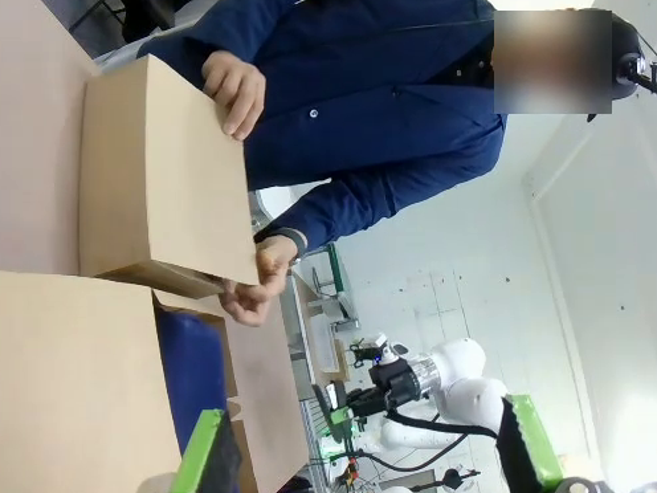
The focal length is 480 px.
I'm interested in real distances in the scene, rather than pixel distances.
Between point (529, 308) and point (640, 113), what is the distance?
181.2 cm

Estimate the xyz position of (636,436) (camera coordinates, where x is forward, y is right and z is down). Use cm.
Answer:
(226.4, 180.9, 110.0)

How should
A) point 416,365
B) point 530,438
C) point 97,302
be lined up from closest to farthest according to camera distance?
point 530,438 → point 97,302 → point 416,365

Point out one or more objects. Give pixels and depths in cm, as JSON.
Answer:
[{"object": "pouch", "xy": [191, 361], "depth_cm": 41.6}]

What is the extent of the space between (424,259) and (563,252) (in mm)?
1068

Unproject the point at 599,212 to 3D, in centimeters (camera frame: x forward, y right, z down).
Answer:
(262.0, 164.9, -23.1)

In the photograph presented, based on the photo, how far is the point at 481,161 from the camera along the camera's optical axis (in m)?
0.815

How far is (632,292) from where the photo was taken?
2.313 metres

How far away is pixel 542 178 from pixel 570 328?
115.1cm

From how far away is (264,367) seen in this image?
968 mm

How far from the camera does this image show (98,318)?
31.8 centimetres

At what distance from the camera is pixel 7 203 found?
0.329 metres

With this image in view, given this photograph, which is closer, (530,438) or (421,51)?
(530,438)

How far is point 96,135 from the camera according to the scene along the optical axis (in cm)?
44.7

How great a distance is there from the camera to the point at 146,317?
0.372m

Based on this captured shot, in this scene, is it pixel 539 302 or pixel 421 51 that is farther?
pixel 539 302

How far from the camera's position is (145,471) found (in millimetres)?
307

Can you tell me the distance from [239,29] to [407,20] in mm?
253
